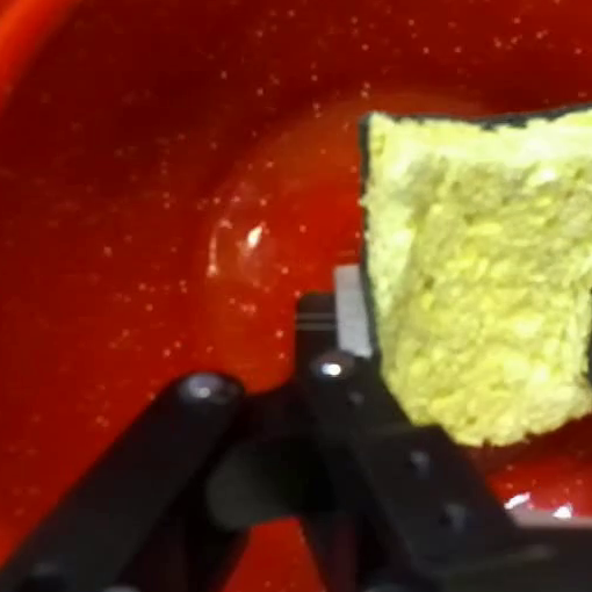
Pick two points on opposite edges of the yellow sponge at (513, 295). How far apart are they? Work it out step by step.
Actual size ≈ 6.4 cm
Edges: (505, 121), (520, 441)
Apparent size = √((520 - 505)² + (441 - 121)²) = 320 px
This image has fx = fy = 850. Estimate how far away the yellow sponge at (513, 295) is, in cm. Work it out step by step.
Distance = focal length · actual size / apparent size = 850 · 6.4 / 320 = 17.0 cm
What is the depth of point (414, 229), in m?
0.153
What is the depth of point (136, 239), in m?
0.175
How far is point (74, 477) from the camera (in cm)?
16.8
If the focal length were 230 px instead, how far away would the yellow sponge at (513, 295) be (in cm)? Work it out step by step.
Distance = focal length · actual size / apparent size = 230 · 6.4 / 320 = 4.6 cm
